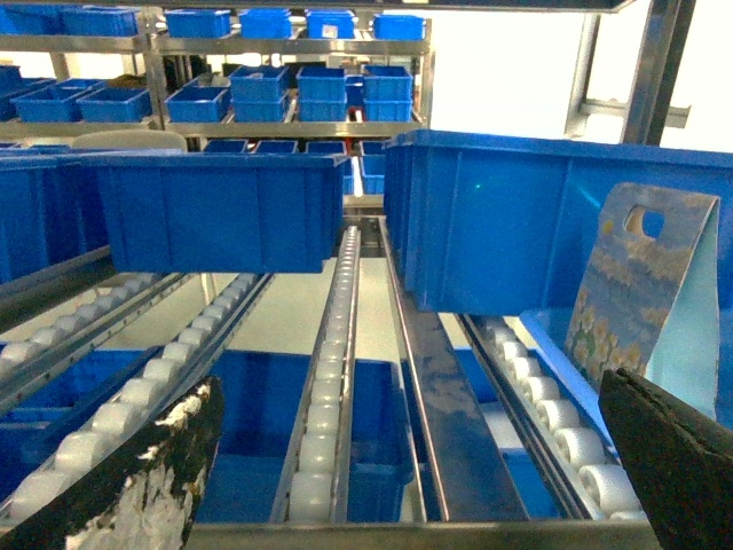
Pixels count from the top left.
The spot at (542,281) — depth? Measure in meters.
0.442

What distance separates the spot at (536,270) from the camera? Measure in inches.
17.2

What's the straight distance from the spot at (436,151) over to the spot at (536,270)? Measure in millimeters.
147

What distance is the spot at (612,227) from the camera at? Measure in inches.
13.2

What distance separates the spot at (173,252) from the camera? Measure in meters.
0.662

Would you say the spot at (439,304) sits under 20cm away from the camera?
No

